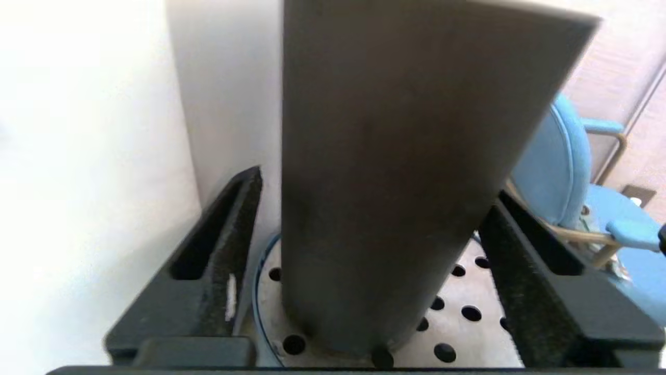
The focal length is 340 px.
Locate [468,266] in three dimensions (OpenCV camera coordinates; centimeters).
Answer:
(7.1, 3.9, 17.9)

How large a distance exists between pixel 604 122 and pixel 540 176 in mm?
592

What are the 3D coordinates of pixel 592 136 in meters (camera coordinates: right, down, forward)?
(0.820, -0.178, 1.077)

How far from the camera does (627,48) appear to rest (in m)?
0.932

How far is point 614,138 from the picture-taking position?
1067 mm

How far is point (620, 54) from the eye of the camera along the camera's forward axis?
3.093ft

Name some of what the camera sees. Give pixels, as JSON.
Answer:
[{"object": "cup", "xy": [395, 172]}]

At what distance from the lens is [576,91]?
1.013 m

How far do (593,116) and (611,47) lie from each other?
0.660 feet

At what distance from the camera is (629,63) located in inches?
37.50

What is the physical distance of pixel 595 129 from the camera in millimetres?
1008

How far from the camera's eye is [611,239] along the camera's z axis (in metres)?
0.578

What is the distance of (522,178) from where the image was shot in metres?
0.699
